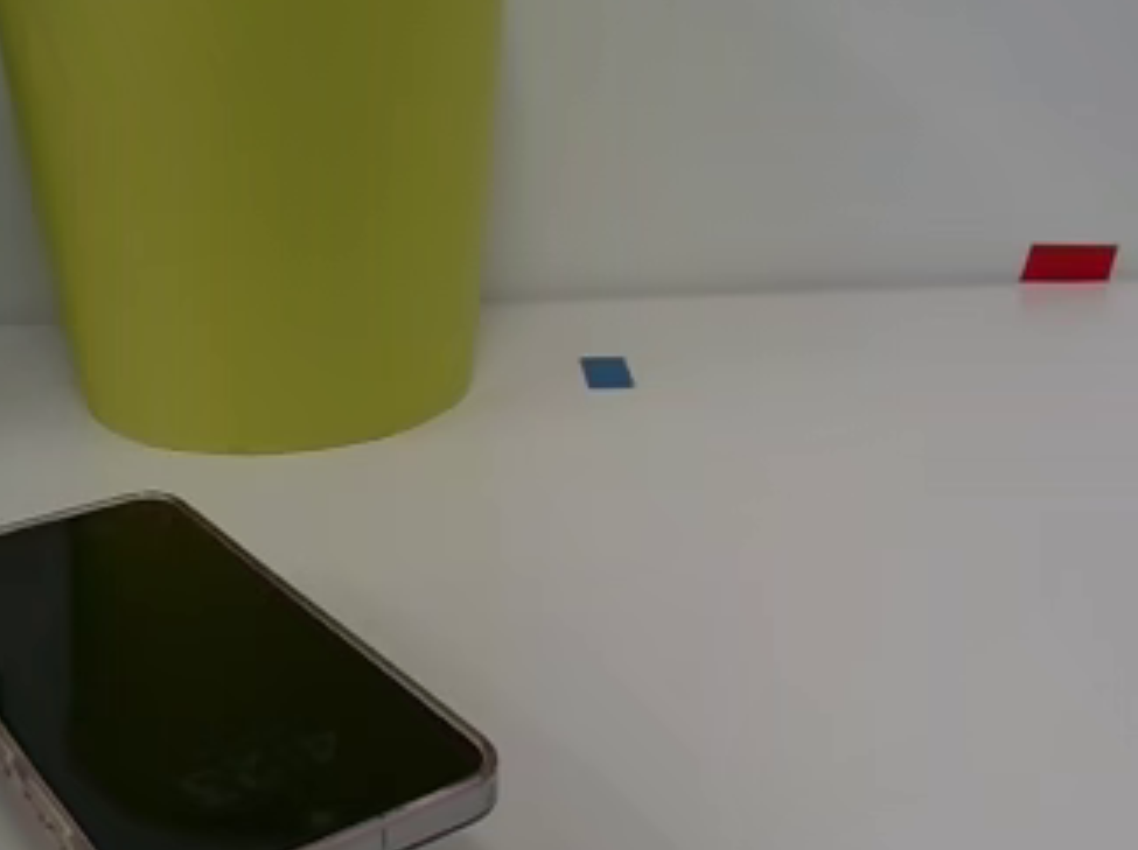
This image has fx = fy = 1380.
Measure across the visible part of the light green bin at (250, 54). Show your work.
Real size ~ 16.7 cm
Edges: (12, 85), (495, 85)
Size in the image = 495 - 12 = 483 px
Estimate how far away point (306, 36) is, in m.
0.43
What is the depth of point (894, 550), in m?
0.42
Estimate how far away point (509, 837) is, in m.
0.30
